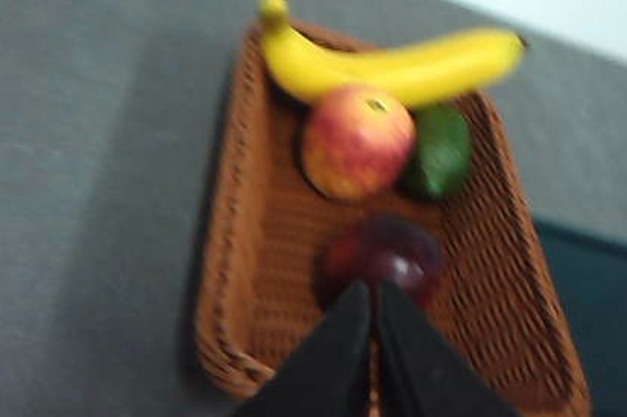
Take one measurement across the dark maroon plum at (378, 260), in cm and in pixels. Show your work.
Actual span ≈ 6.6 cm
Edge pixels: (321, 260), (442, 260)
Apparent span = 442 − 321 = 121 px
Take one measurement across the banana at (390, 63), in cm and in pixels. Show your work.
Actual span ≈ 16.8 cm
Edge pixels: (261, 43), (494, 80)
Apparent span = √((494 − 261)² + (80 − 43)²) = 236 px
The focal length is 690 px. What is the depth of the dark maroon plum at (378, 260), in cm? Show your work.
Depth = focal length × actual span / apparent span = 690 × 6.6 / 121 = 37.6 cm
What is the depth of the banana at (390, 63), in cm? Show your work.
Depth = focal length × actual span / apparent span = 690 × 16.8 / 236 = 49.1 cm
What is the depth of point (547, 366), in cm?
36.0
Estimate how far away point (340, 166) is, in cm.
41.4
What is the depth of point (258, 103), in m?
0.415
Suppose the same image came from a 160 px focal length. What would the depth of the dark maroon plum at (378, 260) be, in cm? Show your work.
Depth = focal length × actual span / apparent span = 160 × 6.6 / 121 = 8.7 cm
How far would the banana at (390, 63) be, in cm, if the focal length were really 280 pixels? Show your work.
Depth = focal length × actual span / apparent span = 280 × 16.8 / 236 = 19.9 cm
